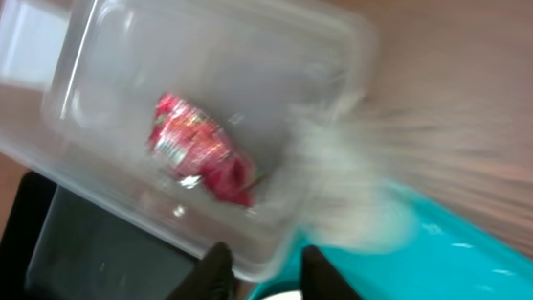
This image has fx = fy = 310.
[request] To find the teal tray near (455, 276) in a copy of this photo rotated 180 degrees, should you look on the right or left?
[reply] Left.
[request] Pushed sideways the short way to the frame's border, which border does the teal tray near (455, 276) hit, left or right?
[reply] Right.
